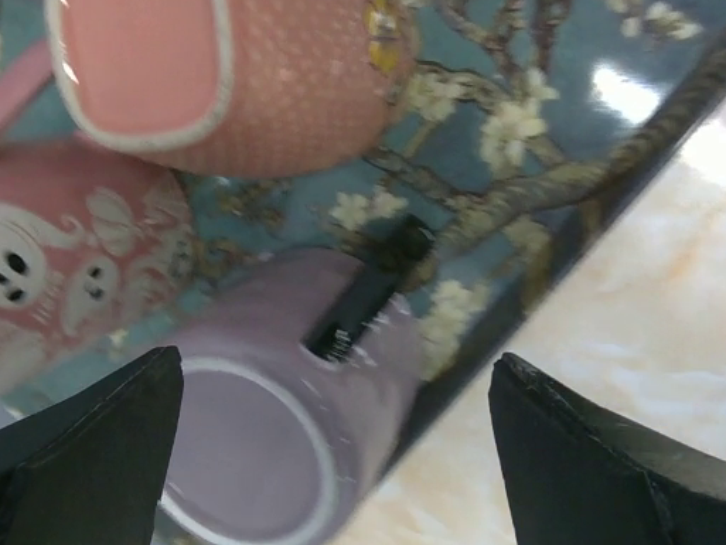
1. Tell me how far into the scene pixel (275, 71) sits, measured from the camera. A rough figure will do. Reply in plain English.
Depth: 14 cm.
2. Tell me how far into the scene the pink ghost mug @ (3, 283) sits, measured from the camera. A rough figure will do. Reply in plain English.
Depth: 17 cm.
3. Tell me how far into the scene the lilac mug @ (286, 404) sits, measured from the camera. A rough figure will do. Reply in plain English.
Depth: 17 cm.
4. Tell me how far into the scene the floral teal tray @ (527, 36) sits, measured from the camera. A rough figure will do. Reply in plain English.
Depth: 21 cm.
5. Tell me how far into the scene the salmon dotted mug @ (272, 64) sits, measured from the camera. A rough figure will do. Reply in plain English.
Depth: 14 cm.
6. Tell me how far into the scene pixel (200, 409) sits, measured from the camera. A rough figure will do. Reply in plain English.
Depth: 18 cm.
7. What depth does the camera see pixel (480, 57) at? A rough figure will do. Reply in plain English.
It's roughly 21 cm from the lens.
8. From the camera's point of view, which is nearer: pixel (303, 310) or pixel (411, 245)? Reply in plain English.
It's pixel (303, 310).
